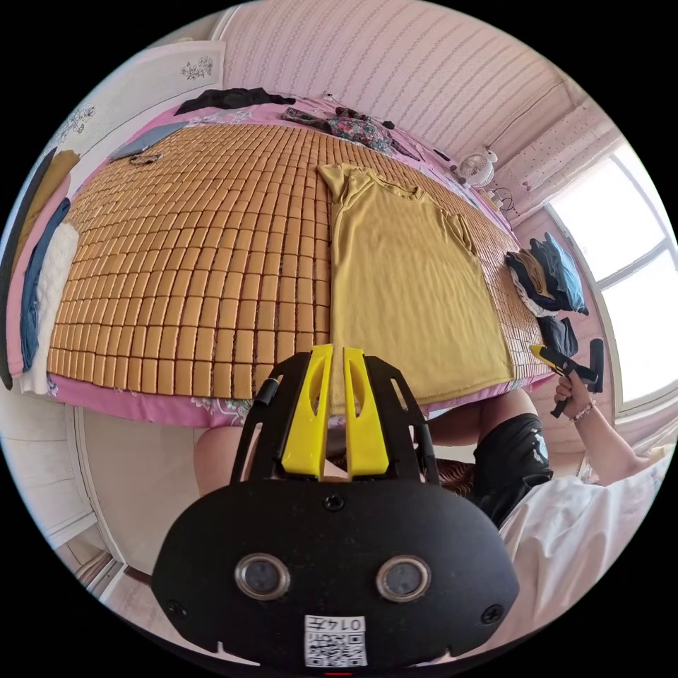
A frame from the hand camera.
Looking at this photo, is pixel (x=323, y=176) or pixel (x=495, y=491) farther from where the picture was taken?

pixel (x=323, y=176)

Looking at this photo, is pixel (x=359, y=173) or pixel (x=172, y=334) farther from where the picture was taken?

pixel (x=359, y=173)

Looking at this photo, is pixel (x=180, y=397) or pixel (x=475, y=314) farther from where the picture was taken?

pixel (x=475, y=314)

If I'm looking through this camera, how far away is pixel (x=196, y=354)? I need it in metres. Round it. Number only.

0.19

